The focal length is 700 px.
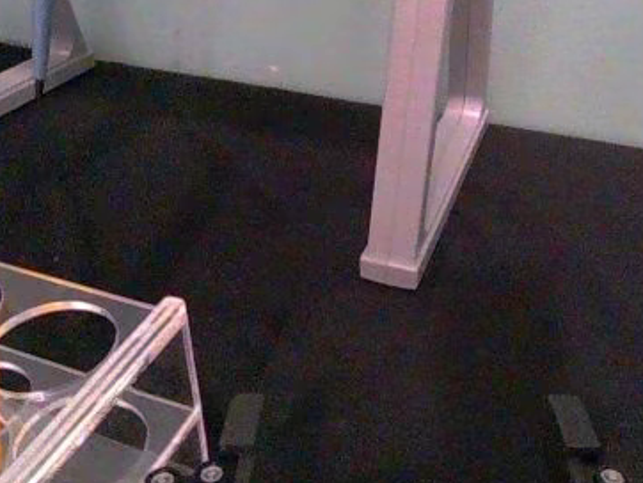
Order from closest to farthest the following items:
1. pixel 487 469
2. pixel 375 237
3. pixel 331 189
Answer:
pixel 487 469
pixel 375 237
pixel 331 189

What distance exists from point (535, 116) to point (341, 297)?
20.4 centimetres

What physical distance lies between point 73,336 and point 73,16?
0.28m

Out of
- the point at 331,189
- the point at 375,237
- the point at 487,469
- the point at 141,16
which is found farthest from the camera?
the point at 141,16

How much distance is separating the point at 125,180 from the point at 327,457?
20.3cm

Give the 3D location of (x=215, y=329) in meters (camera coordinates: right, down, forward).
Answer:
(-0.041, 0.034, 0.280)

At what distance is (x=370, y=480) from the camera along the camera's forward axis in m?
0.22

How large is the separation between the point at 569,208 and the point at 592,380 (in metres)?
0.12

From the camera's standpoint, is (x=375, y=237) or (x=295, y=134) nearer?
(x=375, y=237)

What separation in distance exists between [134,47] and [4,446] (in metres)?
0.40

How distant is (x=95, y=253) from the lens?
0.32m

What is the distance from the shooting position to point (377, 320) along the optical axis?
28.2cm

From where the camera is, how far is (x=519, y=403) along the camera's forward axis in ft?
0.81

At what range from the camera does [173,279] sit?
0.30 metres

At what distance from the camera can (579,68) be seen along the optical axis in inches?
15.55

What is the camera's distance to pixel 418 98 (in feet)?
0.87

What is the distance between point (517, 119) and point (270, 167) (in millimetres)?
160

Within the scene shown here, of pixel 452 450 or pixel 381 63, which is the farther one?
pixel 381 63

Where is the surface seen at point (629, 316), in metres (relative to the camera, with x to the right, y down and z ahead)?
(0.126, 0.031, 0.280)

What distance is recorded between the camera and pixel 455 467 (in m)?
0.23

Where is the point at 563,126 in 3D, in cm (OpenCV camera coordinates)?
(15.0, -7.1, 41.8)

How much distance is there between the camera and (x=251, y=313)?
0.937 feet

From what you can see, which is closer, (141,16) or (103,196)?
(103,196)
